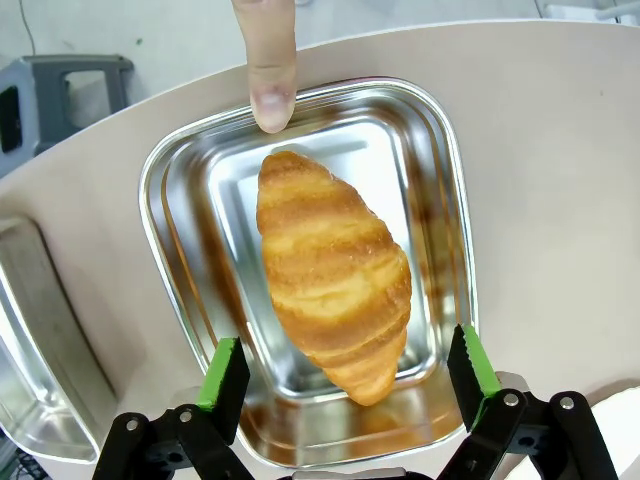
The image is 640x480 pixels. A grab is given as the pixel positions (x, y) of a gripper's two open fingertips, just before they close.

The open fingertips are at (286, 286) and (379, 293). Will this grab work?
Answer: No

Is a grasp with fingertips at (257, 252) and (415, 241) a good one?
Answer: Yes

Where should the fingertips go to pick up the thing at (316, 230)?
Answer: [[260, 303], [427, 274]]

